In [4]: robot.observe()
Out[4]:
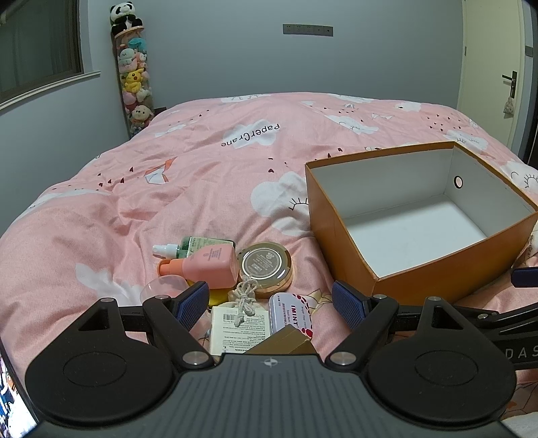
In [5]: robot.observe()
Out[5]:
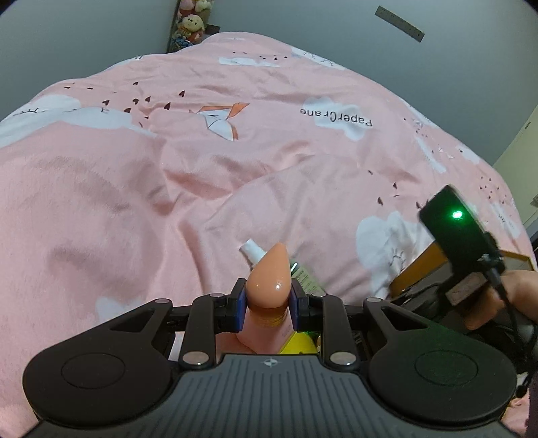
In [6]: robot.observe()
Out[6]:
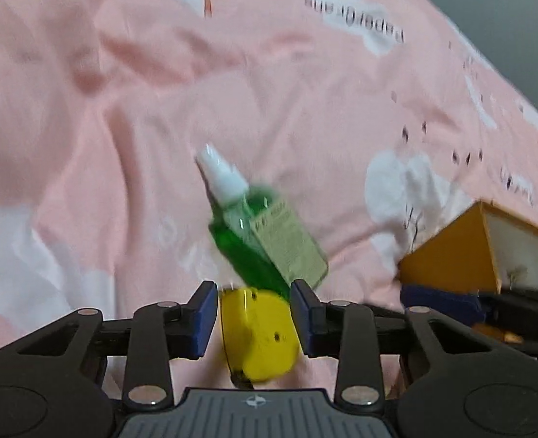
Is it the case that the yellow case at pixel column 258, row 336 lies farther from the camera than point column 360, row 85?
no
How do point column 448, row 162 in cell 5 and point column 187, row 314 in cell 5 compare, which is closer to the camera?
Closer: point column 187, row 314 in cell 5
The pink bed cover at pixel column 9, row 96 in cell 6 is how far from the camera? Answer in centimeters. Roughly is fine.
Approximately 12 centimeters.
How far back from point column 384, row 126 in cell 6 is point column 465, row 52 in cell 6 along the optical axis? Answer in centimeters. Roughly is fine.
60 centimeters farther.
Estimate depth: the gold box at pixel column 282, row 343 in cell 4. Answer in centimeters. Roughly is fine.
I'd say 21 centimeters.
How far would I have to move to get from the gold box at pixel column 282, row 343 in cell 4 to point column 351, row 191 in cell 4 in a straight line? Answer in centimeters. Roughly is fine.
Around 27 centimeters, point to point.
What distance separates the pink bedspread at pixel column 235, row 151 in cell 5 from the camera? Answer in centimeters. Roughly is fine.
I'd say 32 centimeters.
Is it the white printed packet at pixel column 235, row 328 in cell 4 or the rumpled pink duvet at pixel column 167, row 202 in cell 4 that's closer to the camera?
The white printed packet is nearer the lens.
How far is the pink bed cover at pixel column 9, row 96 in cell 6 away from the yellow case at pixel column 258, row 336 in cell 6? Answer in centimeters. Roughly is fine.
Around 17 centimeters.
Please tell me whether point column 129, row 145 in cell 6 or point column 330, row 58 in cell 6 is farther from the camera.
Farther: point column 330, row 58 in cell 6
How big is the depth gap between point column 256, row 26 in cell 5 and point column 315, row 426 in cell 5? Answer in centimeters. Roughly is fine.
It's 149 centimeters deeper.
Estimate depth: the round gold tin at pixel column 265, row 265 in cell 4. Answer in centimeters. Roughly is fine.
I'd estimate 32 centimeters.
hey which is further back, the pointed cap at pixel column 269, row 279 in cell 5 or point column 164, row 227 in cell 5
It would be point column 164, row 227 in cell 5.
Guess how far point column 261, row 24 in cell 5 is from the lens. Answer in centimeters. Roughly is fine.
Close to 152 centimeters.
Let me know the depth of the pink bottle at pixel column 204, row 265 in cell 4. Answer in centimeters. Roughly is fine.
Estimated at 27 centimeters.
